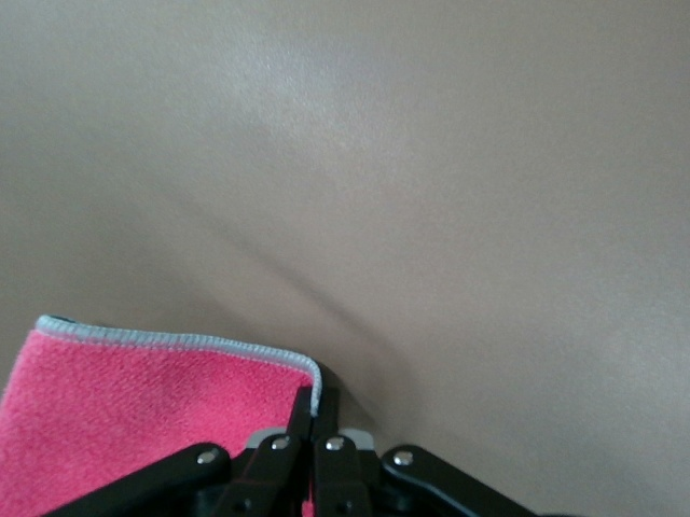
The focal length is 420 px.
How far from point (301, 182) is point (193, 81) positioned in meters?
0.060

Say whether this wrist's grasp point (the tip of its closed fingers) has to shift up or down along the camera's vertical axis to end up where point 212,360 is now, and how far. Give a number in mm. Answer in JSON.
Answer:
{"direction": "up", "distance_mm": 23}

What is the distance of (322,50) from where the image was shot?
15.9cm

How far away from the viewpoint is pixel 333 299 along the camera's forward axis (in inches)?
6.38

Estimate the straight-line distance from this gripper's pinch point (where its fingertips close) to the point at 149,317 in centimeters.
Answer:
8.0

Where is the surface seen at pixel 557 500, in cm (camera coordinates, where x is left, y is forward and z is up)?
(-7.9, 15.5, -9.0)

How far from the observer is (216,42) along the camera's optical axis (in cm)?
16.4

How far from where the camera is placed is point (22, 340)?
0.177m

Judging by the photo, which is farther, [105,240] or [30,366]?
[105,240]

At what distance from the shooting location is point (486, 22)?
15.3 centimetres

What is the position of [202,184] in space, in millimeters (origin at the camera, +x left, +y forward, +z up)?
(58, 166, 30)

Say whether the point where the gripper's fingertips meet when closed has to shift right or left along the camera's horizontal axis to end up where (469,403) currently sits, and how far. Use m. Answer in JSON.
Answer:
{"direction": "right", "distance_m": 0.057}

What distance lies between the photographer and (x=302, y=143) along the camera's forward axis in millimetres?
162

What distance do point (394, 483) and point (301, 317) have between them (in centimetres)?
7.5

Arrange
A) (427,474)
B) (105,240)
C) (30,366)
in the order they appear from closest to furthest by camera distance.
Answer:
1. (427,474)
2. (30,366)
3. (105,240)

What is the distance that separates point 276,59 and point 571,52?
0.110 m

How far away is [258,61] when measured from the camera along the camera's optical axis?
16.2 centimetres

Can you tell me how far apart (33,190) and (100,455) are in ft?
0.368

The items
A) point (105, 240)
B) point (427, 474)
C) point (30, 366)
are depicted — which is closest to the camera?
point (427, 474)

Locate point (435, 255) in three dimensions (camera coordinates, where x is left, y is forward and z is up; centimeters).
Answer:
(-3.3, 15.7, 0.2)

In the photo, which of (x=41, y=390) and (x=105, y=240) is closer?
(x=41, y=390)

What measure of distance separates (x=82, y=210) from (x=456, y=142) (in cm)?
15.4

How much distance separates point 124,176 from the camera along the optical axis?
17.0 centimetres

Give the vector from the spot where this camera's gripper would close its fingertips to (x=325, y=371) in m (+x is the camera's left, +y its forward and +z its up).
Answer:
(-0.002, -0.001, 0.016)

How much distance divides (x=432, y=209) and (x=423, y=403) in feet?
0.243

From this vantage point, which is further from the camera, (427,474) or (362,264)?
(362,264)

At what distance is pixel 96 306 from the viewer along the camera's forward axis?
6.81 inches
